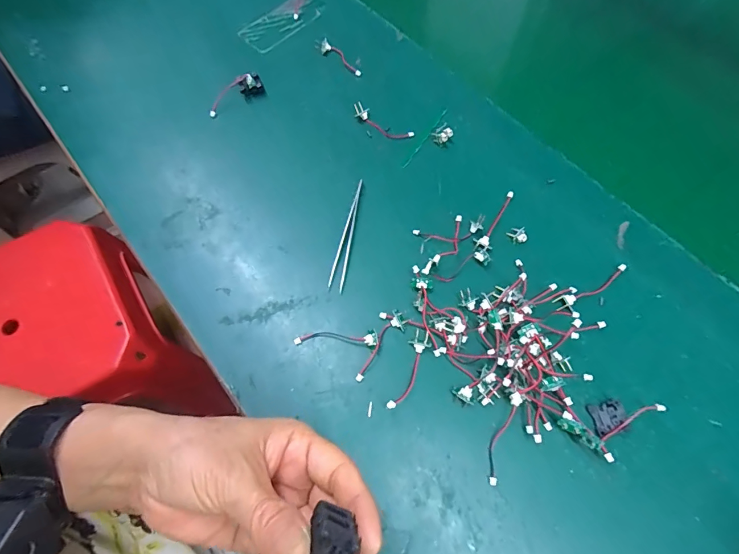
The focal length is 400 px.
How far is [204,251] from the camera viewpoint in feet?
1.086

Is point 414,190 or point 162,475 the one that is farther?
point 414,190

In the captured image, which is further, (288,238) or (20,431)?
(288,238)

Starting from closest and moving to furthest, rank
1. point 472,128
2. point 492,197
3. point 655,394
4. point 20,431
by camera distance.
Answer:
point 20,431 → point 655,394 → point 492,197 → point 472,128

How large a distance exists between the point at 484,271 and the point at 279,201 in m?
0.182

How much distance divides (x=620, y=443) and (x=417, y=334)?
15.2 cm

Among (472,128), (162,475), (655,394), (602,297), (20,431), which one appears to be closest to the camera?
(162,475)

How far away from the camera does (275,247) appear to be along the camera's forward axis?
32.6cm

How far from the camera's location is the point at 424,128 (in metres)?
0.384

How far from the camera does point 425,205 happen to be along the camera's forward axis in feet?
1.152

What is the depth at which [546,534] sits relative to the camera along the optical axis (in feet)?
0.816

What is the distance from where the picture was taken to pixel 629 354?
0.965ft

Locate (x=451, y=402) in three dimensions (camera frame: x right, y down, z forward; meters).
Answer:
(0.057, 0.087, 0.277)

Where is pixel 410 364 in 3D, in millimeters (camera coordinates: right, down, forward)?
(30, 63, 288)

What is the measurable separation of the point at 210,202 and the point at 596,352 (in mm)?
332

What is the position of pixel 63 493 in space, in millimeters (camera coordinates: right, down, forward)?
(-178, 126, 233)

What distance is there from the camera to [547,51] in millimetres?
1938

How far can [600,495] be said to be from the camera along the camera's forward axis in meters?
0.257

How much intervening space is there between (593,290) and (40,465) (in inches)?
15.30

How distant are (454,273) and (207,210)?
0.216 metres

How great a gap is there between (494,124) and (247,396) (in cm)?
32.7

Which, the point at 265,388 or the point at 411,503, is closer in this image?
the point at 411,503

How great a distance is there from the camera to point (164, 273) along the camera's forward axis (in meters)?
0.321
